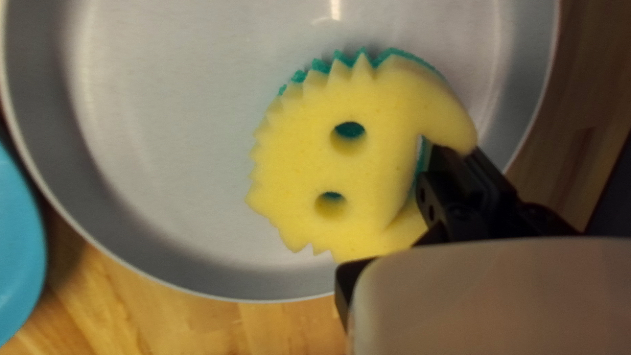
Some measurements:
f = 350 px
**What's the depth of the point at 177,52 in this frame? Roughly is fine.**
The depth is 0.16 m.

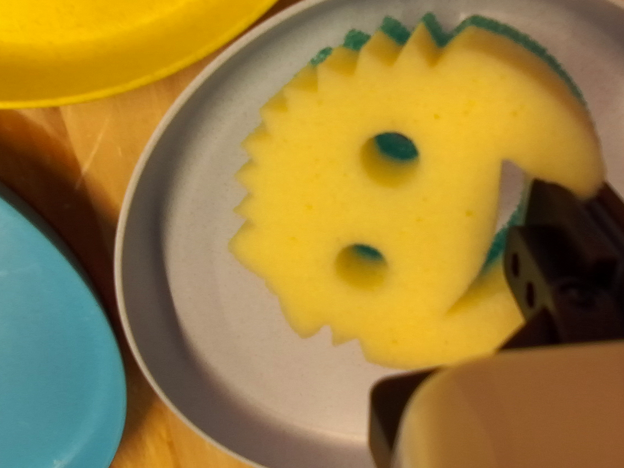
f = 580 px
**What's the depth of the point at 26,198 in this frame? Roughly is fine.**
The depth is 0.23 m.

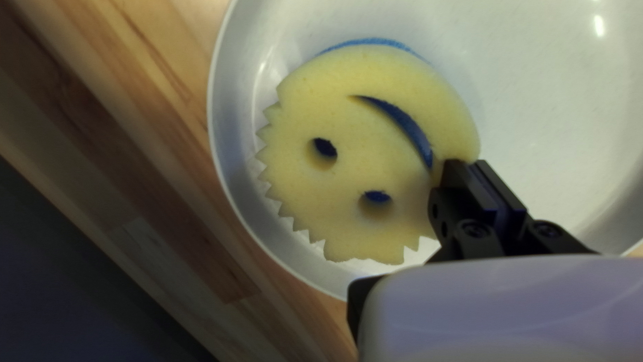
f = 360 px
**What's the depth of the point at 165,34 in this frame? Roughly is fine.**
The depth is 0.18 m.

